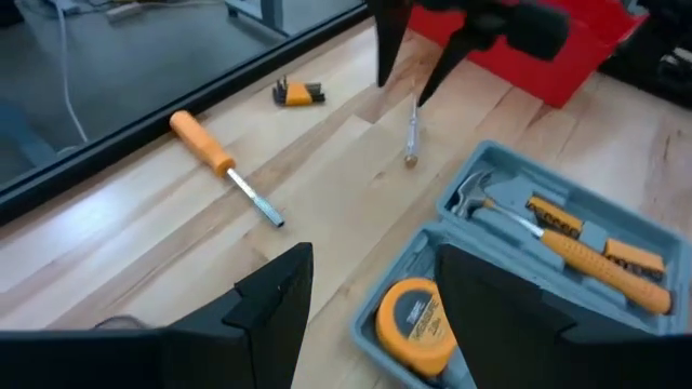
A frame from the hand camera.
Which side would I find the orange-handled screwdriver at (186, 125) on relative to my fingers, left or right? left
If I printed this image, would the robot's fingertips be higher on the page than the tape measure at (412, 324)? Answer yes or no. yes
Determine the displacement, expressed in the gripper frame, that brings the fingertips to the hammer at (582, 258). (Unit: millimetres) right: 185 mm / down: 93 mm / forward: 161 mm
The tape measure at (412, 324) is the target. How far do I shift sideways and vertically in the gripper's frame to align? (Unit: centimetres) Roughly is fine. right: 3 cm / down: 11 cm
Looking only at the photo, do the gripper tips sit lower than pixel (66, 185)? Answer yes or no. yes
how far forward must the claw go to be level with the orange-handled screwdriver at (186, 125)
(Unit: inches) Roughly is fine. about 10 in
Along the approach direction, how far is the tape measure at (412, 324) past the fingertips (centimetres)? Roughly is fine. about 10 cm
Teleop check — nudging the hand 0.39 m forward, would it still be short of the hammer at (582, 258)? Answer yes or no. no
